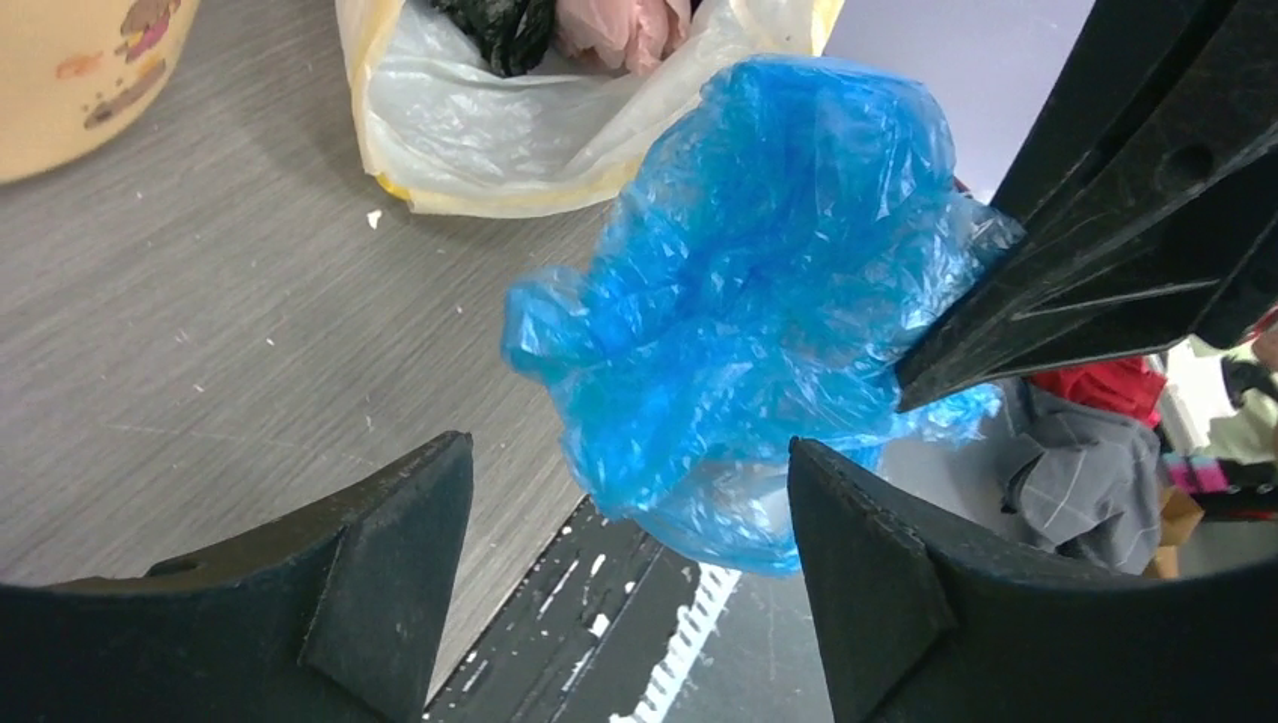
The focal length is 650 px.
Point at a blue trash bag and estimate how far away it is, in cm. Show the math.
Pixel: (796, 241)
Opposite edges: (569, 461), (953, 177)
Size in pixels = sqrt((953 - 569)^2 + (461 - 177)^2) = 478 px
Real size ≈ 12.6 cm
Distance = focal length * real size / size in pixels = 650 * 12.6 / 478 = 17.1 cm
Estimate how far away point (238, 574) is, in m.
0.07
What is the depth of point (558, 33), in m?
0.40
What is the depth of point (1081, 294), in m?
0.16
